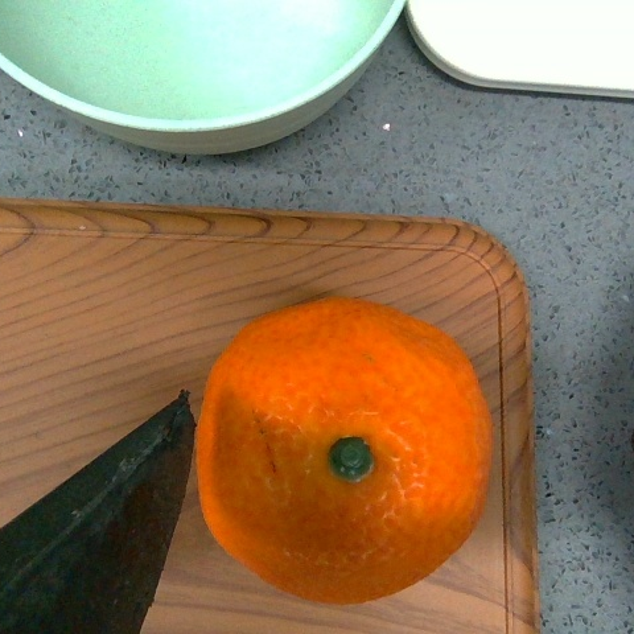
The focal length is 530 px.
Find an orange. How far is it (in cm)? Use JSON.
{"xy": [346, 449], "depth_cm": 10.2}
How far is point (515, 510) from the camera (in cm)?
17.6
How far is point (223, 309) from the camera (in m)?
0.175
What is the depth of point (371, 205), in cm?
19.6
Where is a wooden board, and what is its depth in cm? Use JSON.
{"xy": [69, 303], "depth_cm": 17.0}
